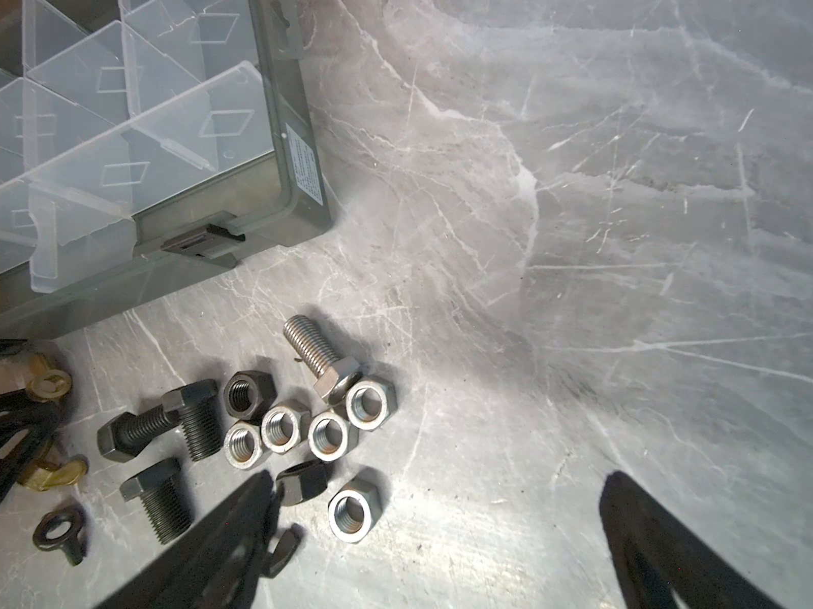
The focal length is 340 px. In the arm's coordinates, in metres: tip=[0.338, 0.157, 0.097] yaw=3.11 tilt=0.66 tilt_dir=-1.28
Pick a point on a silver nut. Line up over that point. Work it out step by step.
Silver nut: pixel (355, 504)
Spot straight below the gripper: (473, 426)
Gap right in the picture ≈ -0.063 m
Gap up in the picture ≈ -0.039 m
Picture right, in the arm's axes = (cos(yaw), sin(yaw)) = (cos(3.11), sin(3.11)) = (-1.000, 0.032)
Picture up, in the arm's axes = (-sin(yaw), cos(yaw)) = (-0.032, -1.000)
Move = gap right * picture right + gap up * picture up = -0.063 * (-1.000, 0.032) + (-0.039) * (-0.032, -1.000) = (0.064, 0.037) m
Goal = tip + move = (0.338, 0.157) + (0.064, 0.037) = (0.402, 0.194) m
Length of the move = sqrt(0.064^2 + 0.037^2) = 0.074 m
Lined up before moving (within 0.02 m)? 0.074 >= 0.02, so no
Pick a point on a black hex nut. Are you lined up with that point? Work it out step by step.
Black hex nut: pixel (250, 387)
Spot straight below the gripper: (473, 426)
Gap right in the picture ≈ -0.132 m
Gap up in the picture ≈ 0.016 m
Picture right, in the arm's axes = (cos(yaw), sin(yaw)) = (cos(3.11), sin(3.11)) = (-1.000, 0.032)
Picture up, in the arm's axes = (-sin(yaw), cos(yaw)) = (-0.032, -1.000)
Move = gap right * picture right + gap up * picture up = -0.132 * (-1.000, 0.032) + 0.016 * (-0.032, -1.000) = (0.131, -0.020) m
Goal = tip + move = (0.338, 0.157) + (0.131, -0.020) = (0.469, 0.137) m
Length of the move = sqrt(0.131^2 + (-0.020)^2) = 0.133 m
Lined up (within 0.02 m)? 0.133 >= 0.02, so no
